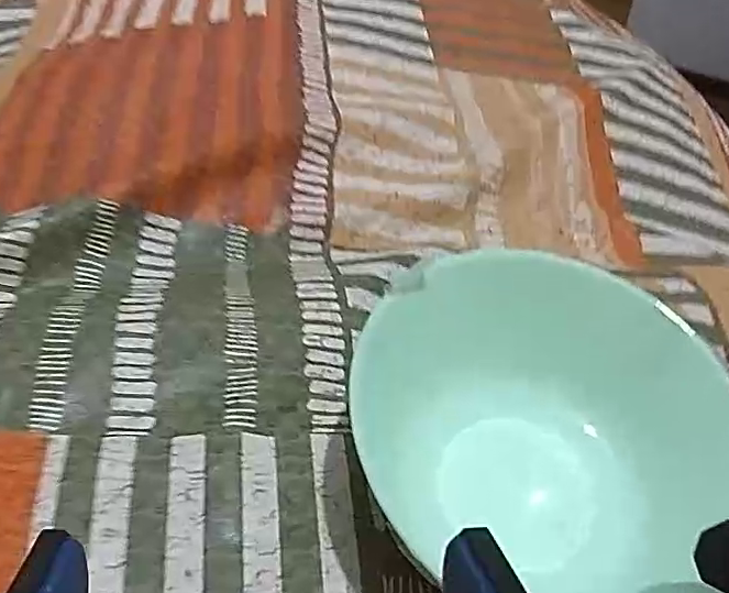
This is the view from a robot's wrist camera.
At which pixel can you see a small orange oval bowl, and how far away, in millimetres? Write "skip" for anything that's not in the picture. skip
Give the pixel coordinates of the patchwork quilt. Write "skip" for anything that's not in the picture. column 158, row 188
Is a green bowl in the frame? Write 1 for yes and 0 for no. 1
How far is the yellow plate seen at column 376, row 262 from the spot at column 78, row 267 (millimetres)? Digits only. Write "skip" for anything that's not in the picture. skip
